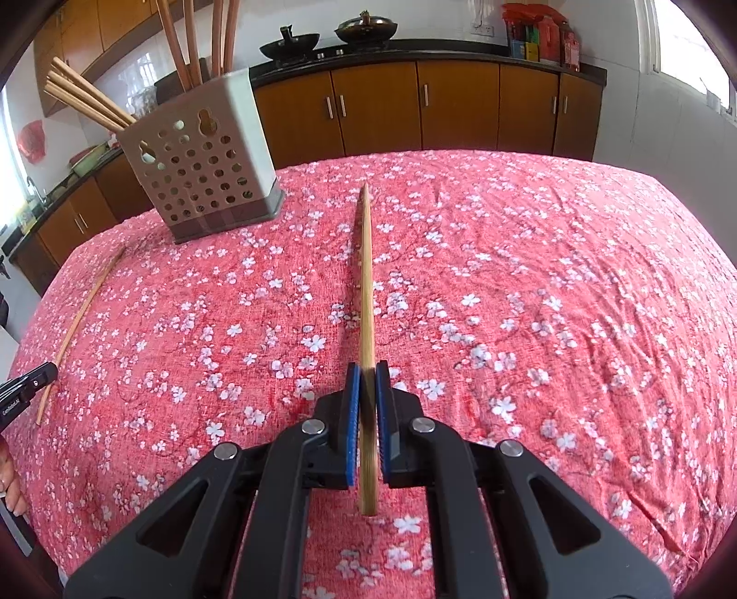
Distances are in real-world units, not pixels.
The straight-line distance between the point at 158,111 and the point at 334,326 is 22.5 centimetres.
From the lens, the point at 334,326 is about 15.8 centimetres away.
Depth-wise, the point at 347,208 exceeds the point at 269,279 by 5.0 centimetres.
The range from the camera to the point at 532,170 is 27.4 centimetres.
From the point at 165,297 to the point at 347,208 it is 17.8 centimetres.
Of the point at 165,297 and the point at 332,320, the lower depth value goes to the point at 332,320.
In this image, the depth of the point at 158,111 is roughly 14.3 centimetres.
